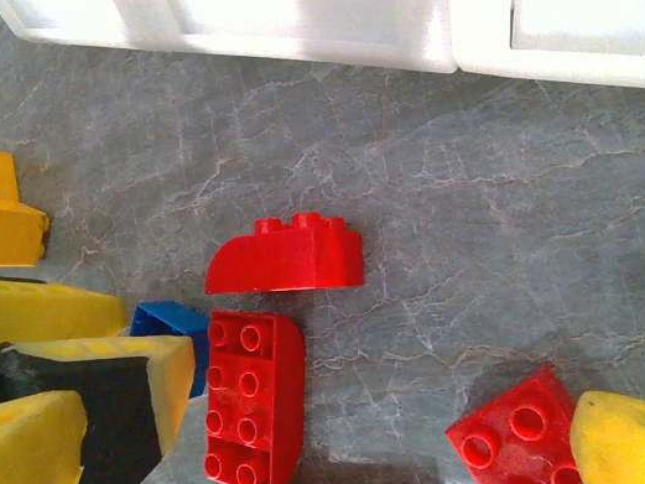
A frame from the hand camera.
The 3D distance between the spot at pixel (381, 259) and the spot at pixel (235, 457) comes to 8.9 centimetres.
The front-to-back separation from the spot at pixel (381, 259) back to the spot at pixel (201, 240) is 4.7 centimetres.
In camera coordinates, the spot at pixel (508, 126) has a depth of 15.0 centimetres.
